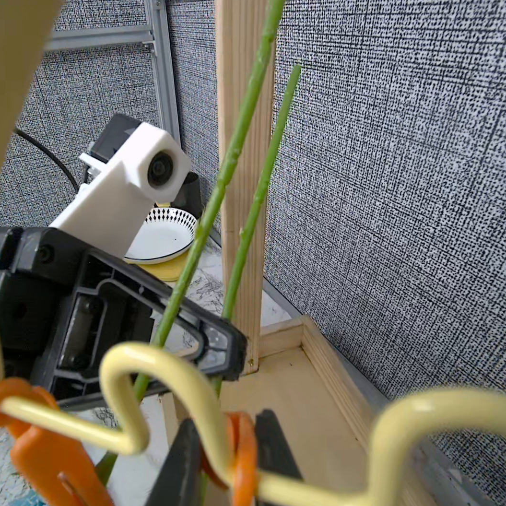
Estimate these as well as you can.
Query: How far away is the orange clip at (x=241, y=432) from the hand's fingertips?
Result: Estimated at 2.0 centimeters.
